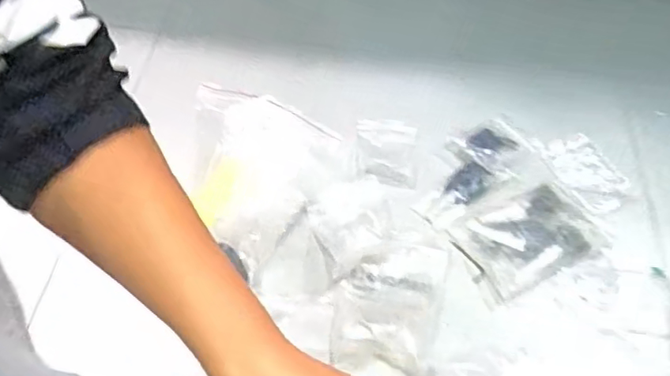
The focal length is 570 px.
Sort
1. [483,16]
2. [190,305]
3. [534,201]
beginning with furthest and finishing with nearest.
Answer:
[483,16]
[534,201]
[190,305]

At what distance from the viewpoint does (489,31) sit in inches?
33.90

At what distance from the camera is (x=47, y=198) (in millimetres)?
242

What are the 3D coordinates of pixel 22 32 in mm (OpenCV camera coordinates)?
(-121, -60, 220)

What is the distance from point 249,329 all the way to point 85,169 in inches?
3.84

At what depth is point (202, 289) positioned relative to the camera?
0.818ft

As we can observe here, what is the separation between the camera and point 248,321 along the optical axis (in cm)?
25.5

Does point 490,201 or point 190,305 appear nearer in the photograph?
point 190,305

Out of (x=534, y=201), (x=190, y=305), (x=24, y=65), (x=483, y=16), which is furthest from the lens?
(x=483, y=16)

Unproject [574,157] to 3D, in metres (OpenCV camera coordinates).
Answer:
(0.269, -0.034, 0.638)

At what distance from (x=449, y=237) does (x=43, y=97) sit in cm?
42.6

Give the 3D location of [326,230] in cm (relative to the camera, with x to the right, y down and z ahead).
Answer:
(-0.8, 4.2, 56.2)

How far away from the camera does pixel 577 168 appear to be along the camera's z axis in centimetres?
63.0

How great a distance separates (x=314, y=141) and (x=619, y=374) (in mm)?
338

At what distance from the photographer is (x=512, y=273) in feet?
1.784

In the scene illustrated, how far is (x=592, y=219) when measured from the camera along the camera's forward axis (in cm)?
57.8

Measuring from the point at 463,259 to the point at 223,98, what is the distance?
27.4 cm

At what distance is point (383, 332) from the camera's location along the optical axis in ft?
1.603

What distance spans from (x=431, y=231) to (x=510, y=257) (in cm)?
8.0

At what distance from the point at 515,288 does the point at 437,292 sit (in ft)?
0.242

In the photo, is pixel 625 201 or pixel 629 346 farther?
pixel 625 201

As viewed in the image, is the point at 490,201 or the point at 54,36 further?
the point at 490,201

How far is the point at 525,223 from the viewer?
570 mm
